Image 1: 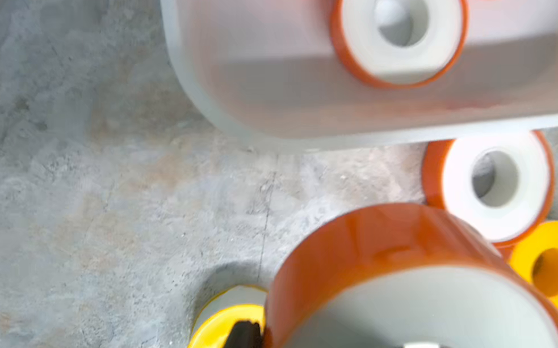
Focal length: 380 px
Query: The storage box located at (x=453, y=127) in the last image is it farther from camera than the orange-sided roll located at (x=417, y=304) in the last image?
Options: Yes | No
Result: Yes
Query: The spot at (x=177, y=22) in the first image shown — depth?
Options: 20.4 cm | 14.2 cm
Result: 14.2 cm
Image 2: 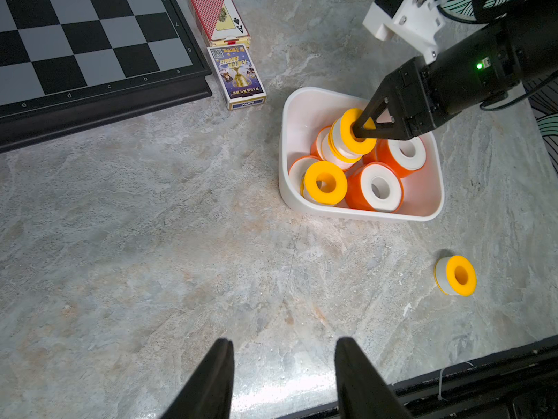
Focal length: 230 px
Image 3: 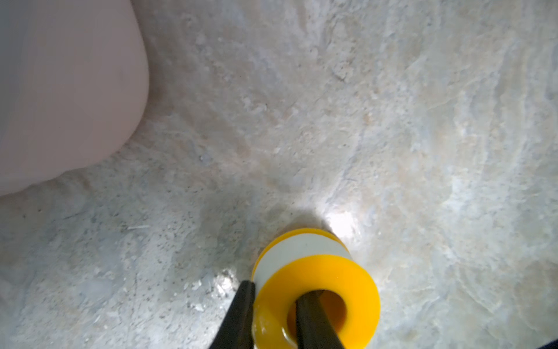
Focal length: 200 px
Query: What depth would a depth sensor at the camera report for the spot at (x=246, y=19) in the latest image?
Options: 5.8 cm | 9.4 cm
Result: 9.4 cm
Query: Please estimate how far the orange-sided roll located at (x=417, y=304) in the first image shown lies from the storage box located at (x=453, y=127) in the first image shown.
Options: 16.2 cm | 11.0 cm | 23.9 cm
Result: 11.0 cm
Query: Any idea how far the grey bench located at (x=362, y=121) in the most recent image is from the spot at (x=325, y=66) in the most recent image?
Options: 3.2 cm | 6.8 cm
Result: 3.2 cm
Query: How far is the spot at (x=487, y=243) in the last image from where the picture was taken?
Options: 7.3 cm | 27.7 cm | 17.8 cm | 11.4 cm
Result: 11.4 cm
